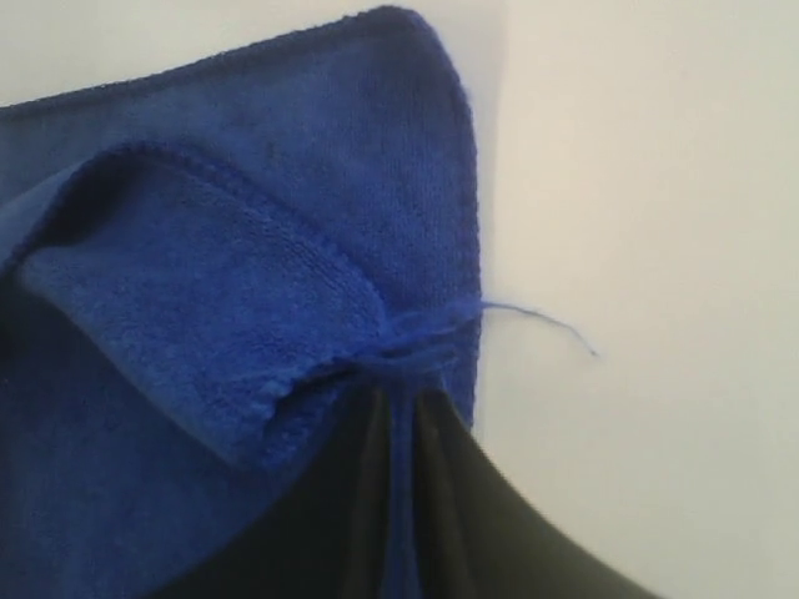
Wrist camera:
- What is the distance that the fingertips are from the blue towel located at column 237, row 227, in centimeters? Digits only.
= 7.1
